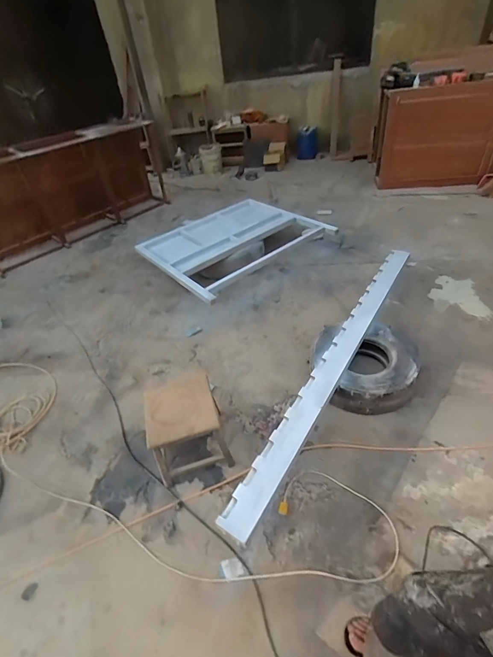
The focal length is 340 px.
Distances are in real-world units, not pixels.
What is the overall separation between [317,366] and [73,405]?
1.223 meters

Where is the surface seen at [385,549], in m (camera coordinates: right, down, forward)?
(0.473, 0.748, 1.142)

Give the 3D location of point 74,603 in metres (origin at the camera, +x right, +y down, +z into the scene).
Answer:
(-0.571, 0.912, 1.116)

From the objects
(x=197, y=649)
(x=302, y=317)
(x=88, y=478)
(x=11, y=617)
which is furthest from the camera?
(x=302, y=317)

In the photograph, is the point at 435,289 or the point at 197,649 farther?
the point at 435,289

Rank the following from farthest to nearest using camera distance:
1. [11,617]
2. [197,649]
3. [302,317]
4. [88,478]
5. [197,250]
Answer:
1. [197,250]
2. [302,317]
3. [88,478]
4. [11,617]
5. [197,649]

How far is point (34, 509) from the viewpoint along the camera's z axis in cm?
135.4

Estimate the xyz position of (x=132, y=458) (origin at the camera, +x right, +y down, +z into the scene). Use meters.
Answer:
(-0.506, 0.574, 1.492)

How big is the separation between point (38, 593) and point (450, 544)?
1.399 metres

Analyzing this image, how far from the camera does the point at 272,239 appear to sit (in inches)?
98.16

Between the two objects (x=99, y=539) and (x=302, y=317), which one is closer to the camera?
(x=99, y=539)

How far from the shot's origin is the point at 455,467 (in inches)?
51.16

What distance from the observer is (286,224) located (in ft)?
8.301

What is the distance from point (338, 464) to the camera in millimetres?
1370

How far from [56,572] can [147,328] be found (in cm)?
127.6

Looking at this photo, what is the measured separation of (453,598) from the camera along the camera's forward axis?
0.525m

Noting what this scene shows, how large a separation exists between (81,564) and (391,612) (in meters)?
1.080

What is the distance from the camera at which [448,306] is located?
6.272ft

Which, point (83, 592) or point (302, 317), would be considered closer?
point (83, 592)

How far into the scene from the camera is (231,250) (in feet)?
7.794

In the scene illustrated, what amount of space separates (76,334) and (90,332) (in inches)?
3.29

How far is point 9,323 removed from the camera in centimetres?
222.6

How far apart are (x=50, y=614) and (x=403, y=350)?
1.684 m
